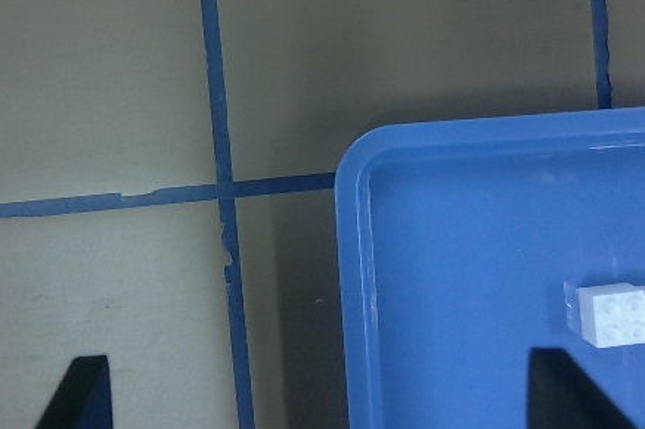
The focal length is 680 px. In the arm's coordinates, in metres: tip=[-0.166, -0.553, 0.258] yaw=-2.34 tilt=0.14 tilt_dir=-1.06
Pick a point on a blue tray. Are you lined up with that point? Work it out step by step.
Blue tray: at (474, 221)
Where the gripper would land: (269, 222)
Gap right in the picture ≈ 0.127 m
Gap up in the picture ≈ -0.003 m
Picture right, in the arm's axes = (cos(yaw), sin(yaw)) = (cos(-2.34), sin(-2.34)) = (-0.696, -0.718)
Picture up, in the arm's axes = (-sin(yaw), cos(yaw)) = (0.718, -0.696)
Move = gap right × picture right + gap up × picture up = 0.127 × (-0.696, -0.718) + (-0.003) × (0.718, -0.696) = (-0.091, -0.089) m
New position = tip + move = (-0.166, -0.553) + (-0.091, -0.089) = (-0.257, -0.642) m
Length of the move = √((-0.091)² + (-0.089)²) = 0.127 m
Lined up (within 0.02 m)? 0.127 ≥ 0.02, so no
